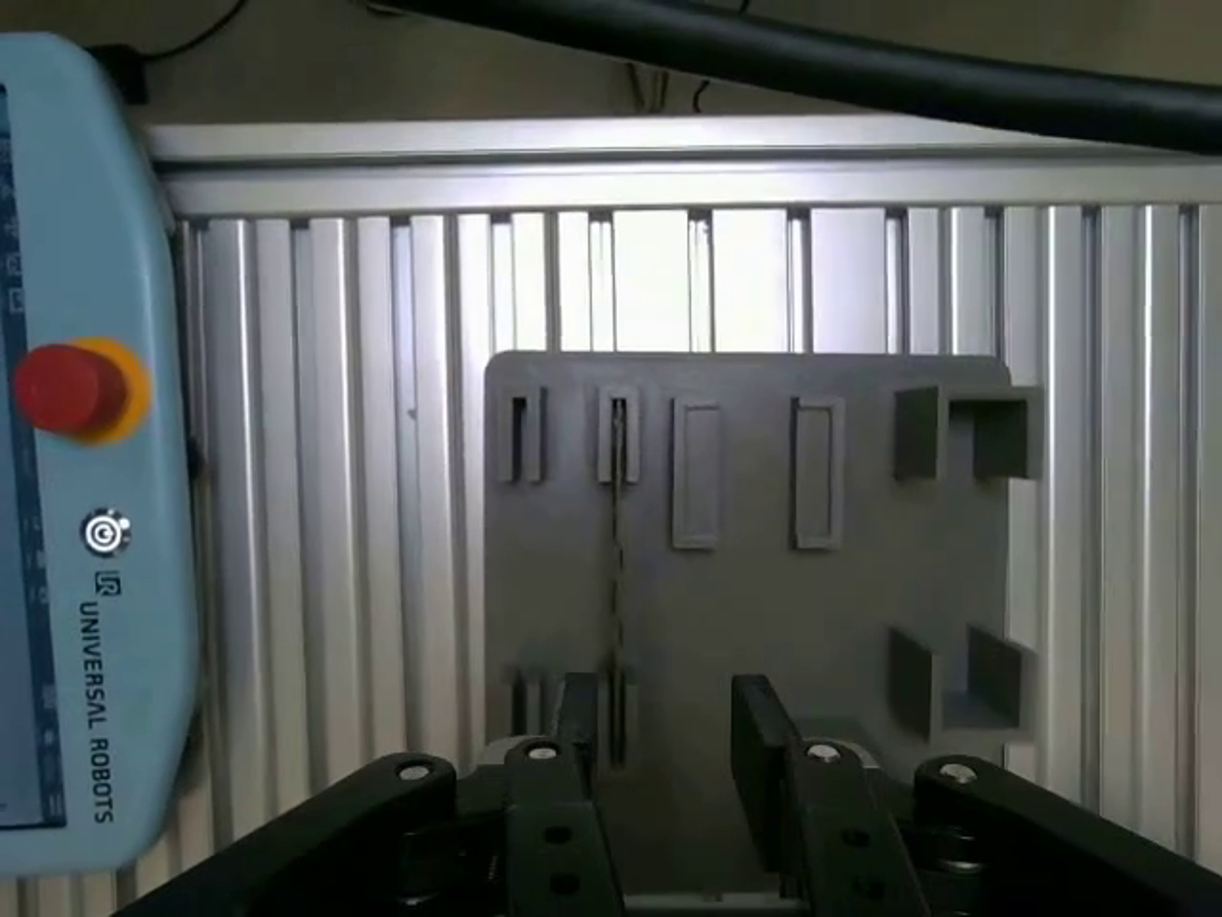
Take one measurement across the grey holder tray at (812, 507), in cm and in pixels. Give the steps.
True span ≈ 20.6 cm
Opposite edges: (488, 622), (1004, 625)
Apparent span = √((1004 - 488)² + (625 - 622)²) = 516 px
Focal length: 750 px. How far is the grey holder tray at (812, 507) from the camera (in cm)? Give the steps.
Distance = focal length × true span / apparent span = 750 × 20.6 / 516 = 29.9 cm
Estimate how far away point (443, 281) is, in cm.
29.8
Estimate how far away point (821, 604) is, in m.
0.297
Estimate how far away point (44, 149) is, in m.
0.252
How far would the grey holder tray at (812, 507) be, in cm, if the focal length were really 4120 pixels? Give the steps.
Distance = focal length × true span / apparent span = 4120 × 20.6 / 516 = 164.5 cm
